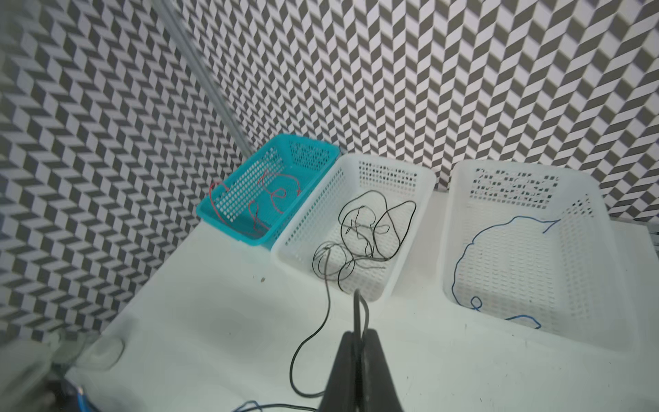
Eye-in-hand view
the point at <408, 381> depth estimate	38.7 cm
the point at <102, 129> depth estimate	53.4 cm
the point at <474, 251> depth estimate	50.6 cm
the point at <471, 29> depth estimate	37.5 cm
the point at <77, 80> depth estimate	48.4 cm
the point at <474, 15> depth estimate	36.3 cm
